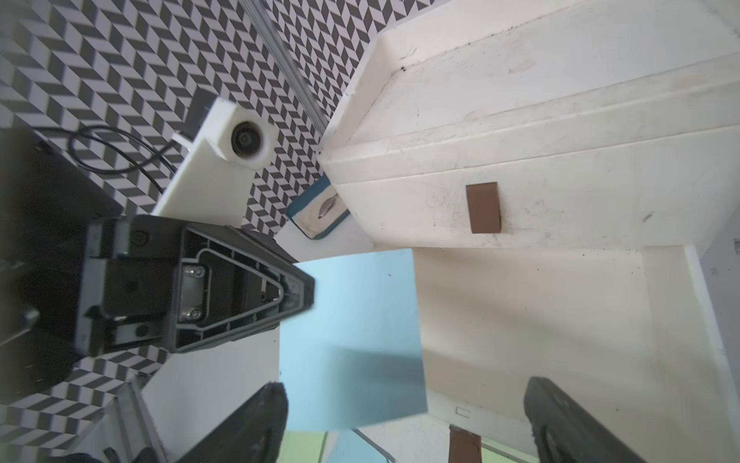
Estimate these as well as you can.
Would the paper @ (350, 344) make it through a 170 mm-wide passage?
Yes.
